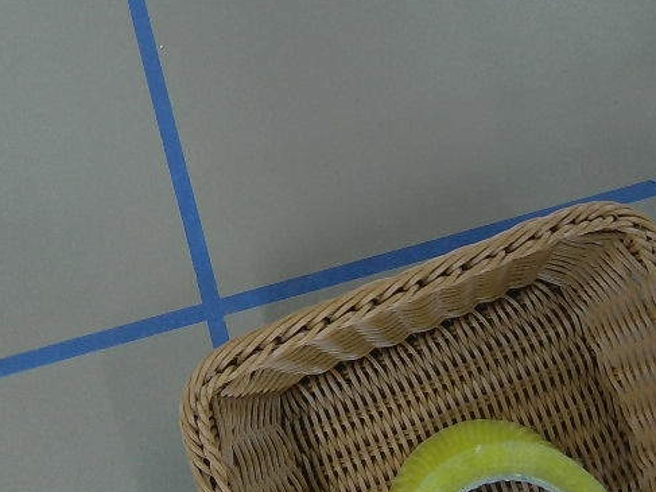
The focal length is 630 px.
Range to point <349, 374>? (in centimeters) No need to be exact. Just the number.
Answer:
35
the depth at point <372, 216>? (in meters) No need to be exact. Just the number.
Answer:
0.37
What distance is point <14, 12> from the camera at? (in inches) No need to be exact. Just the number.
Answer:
15
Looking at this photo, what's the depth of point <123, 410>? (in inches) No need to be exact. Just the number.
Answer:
14
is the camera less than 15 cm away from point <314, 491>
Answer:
No.
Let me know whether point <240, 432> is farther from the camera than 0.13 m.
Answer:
Yes.
